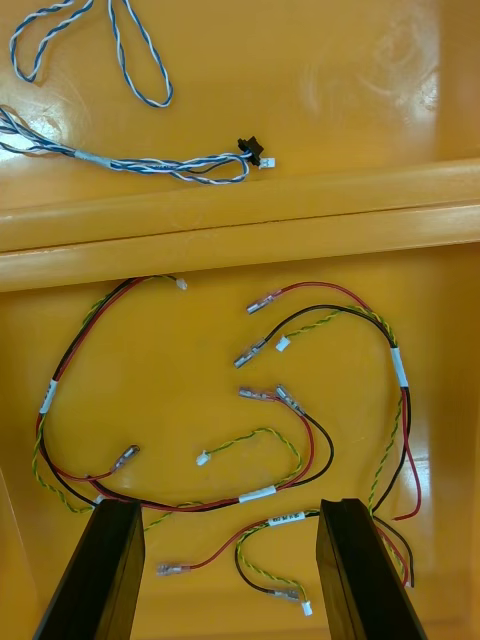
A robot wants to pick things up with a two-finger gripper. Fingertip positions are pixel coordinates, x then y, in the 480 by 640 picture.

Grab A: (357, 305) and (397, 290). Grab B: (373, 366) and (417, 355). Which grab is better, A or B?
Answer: B

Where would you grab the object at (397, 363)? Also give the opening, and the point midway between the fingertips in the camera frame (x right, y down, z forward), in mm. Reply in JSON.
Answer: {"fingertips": [[369, 393], [432, 379]], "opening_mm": 38, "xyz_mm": [100, 39, 232]}

